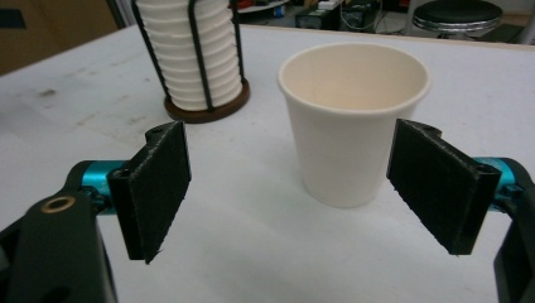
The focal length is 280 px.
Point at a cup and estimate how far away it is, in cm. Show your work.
Pixel: (353, 85)
Edges: (344, 43), (380, 185)
Span in pixels = sqrt((380 - 344)**2 + (185 - 43)**2) = 146 px
Real span ~ 10.2 cm
Distance = focal length * real span / span in pixels = 280 * 10.2 / 146 = 19.6 cm
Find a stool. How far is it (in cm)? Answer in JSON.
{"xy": [448, 17], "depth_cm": 108.4}
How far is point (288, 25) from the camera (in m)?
2.624
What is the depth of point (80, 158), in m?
0.283
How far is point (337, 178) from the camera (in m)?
0.177
